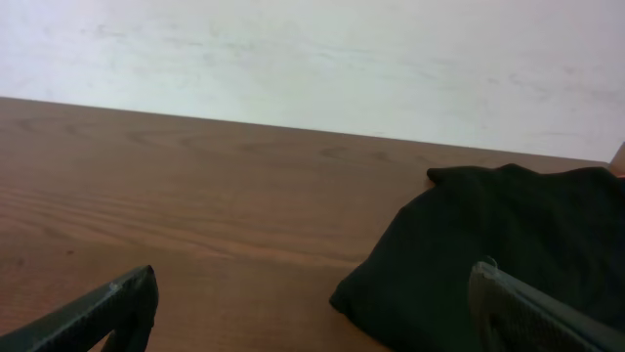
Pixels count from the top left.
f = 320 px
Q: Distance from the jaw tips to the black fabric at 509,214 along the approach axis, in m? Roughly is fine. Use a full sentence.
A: Moving straight along its axis, the tool tip reaches the level of the black fabric at 509,214 after 0.28 m.
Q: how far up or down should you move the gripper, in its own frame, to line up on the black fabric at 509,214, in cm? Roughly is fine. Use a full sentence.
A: The up/down offset of the black fabric at 509,214 from the tool axis, in gripper coordinates, is 14 cm down.
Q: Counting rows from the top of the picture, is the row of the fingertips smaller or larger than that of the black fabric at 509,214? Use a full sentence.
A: The row number is larger for the fingertips.
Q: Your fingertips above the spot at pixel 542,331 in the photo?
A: Yes.
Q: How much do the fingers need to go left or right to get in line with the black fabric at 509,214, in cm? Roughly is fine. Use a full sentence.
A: The left/right gap between the gripper fingers and the black fabric at 509,214 measures 26 cm right.
